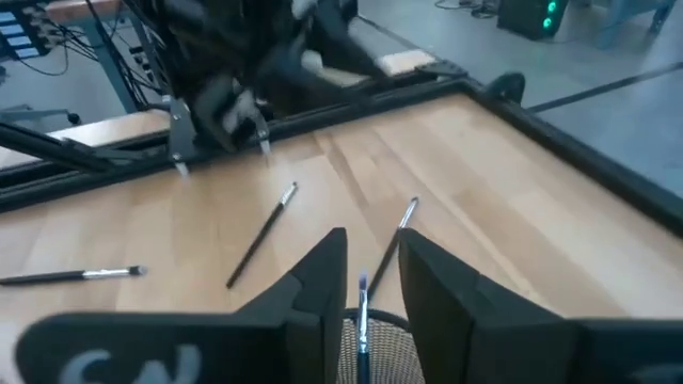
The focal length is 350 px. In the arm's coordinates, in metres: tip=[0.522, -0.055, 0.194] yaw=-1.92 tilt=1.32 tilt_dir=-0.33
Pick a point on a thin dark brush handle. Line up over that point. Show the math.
Thin dark brush handle: pixel (275, 213)
Going straight down, the gripper lands: below the picture
Gap right in the picture ≈ -0.095 m
Gap up in the picture ≈ 0.214 m
Picture right, in the arm's axes = (cos(yaw), sin(yaw)) = (cos(-1.92), sin(-1.92)) = (-0.342, -0.940)
Picture up, in the arm's axes = (-sin(yaw), cos(yaw)) = (0.940, -0.342)
Move = gap right · picture right + gap up · picture up = -0.095 · (-0.342, -0.940) + 0.214 · (0.940, -0.342) = (0.234, 0.016) m
Target = tip + move = (0.522, -0.055) + (0.234, 0.016) = (0.756, -0.039) m
Length of the move = √(0.234² + 0.016²) = 0.235 m
Lined up already (within 0.02 m)? 0.235 ≥ 0.02, so no
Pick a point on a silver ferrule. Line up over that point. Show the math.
Silver ferrule: pixel (413, 201)
Going straight down, the gripper lands: below the picture
Gap right in the picture ≈ 0.052 m
Gap up in the picture ≈ 0.225 m
Picture right, in the arm's axes = (cos(yaw), sin(yaw)) = (cos(-1.92), sin(-1.92)) = (-0.342, -0.940)
Picture up, in the arm's axes = (-sin(yaw), cos(yaw)) = (0.940, -0.342)
Move = gap right · picture right + gap up · picture up = 0.052 · (-0.342, -0.940) + 0.225 · (0.940, -0.342) = (0.194, -0.126) m
Target = tip + move = (0.522, -0.055) + (0.194, -0.126) = (0.716, -0.181) m
Length of the move = √(0.194² + (-0.126)²) = 0.231 m
Lined up already (within 0.02 m)? 0.231 ≥ 0.02, so no
